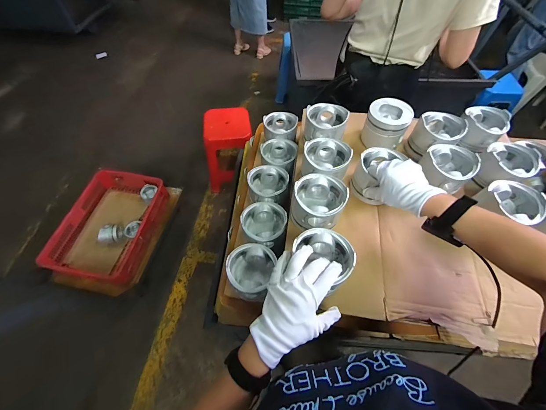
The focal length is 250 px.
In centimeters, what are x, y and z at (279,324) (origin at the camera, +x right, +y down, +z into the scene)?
(0.9, 17.3, 36.7)

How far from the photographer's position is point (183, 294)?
1.455 metres

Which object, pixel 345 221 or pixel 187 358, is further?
pixel 187 358

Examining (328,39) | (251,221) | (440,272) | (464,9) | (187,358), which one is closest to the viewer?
(440,272)

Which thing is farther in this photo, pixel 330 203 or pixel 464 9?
pixel 464 9

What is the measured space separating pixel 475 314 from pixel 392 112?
47.2 cm

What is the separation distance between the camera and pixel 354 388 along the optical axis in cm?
27.7

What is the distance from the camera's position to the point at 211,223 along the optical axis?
165.9 cm

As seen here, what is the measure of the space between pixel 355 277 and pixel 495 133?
0.496 m

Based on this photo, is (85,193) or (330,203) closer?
(330,203)

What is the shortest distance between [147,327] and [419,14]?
1.896 m

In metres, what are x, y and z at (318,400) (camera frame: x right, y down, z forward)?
(0.048, 0.207, 0.269)

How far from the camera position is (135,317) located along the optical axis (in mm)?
1427

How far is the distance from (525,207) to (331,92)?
0.717 m

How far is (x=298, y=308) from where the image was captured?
37.0cm

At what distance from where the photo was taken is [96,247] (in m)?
1.603

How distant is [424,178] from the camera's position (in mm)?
478

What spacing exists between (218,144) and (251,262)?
106.9 cm

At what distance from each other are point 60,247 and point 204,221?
0.757m

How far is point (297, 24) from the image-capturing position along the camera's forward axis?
1785mm

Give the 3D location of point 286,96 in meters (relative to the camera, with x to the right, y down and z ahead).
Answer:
(0.122, -0.954, 2.231)

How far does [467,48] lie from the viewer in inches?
31.32

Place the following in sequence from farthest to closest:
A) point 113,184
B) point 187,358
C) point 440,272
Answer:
point 113,184, point 187,358, point 440,272
